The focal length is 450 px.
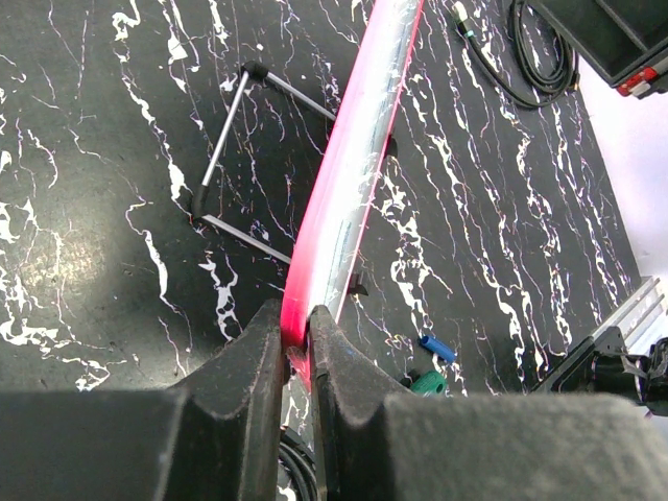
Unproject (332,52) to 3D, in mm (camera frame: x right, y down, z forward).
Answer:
(-2, -198, 454)

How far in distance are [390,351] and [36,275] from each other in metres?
0.305

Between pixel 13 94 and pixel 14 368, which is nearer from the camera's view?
pixel 14 368

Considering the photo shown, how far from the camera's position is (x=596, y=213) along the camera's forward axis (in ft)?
2.411

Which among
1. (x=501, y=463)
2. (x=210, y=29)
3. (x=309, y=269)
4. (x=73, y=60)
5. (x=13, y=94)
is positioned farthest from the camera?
(x=210, y=29)

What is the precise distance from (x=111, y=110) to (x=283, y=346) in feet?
0.914

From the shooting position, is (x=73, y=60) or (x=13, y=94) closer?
(x=13, y=94)

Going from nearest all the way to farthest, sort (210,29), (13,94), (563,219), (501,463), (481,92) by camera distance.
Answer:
(501,463) < (13,94) < (210,29) < (481,92) < (563,219)

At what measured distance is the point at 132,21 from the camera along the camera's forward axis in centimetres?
33.5

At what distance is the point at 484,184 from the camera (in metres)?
0.569

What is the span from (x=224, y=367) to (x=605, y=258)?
783 mm

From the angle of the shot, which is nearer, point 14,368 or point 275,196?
point 14,368

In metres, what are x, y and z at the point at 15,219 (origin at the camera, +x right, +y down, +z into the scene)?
(-0.201, -0.019, 0.269)

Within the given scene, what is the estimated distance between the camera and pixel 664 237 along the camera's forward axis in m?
0.790

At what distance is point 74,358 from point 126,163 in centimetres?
14.0

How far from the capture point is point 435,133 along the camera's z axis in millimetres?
529

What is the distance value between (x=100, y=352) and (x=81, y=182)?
116mm

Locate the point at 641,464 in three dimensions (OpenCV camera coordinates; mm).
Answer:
(21, 15, 32)

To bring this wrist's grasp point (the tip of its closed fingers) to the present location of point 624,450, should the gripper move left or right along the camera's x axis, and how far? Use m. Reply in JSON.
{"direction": "right", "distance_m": 0.034}

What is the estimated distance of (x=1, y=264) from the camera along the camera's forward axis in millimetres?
261

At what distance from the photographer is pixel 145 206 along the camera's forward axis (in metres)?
0.319

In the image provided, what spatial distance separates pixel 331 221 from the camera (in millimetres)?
114

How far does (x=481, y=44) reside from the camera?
0.617 meters

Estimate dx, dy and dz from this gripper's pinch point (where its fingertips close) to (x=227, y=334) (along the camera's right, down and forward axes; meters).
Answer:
(-0.069, 0.046, 0.193)

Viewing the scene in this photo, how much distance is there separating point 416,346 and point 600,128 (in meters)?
0.585

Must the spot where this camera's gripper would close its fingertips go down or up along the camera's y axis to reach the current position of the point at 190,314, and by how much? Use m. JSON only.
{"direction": "down", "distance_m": 0.028}

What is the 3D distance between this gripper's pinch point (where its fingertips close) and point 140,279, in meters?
0.203
